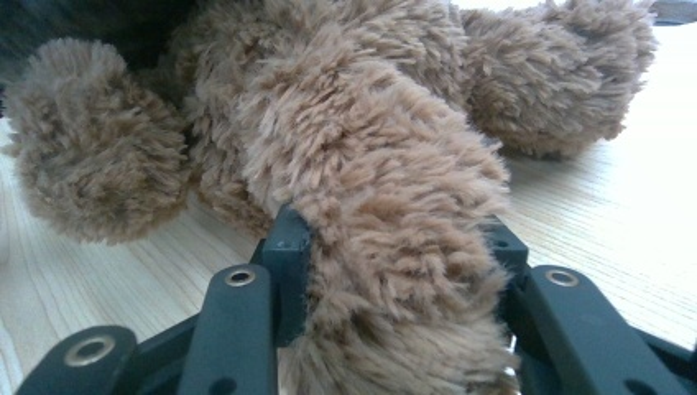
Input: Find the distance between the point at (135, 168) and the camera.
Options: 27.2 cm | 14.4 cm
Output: 14.4 cm
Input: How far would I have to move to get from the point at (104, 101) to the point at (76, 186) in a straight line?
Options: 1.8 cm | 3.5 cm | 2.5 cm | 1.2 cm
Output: 3.5 cm
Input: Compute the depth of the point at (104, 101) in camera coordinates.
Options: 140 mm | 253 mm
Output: 140 mm
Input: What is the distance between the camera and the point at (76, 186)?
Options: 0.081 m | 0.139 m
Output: 0.139 m
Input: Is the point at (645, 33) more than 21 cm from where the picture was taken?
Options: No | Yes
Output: No
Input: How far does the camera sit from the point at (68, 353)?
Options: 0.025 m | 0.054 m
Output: 0.054 m
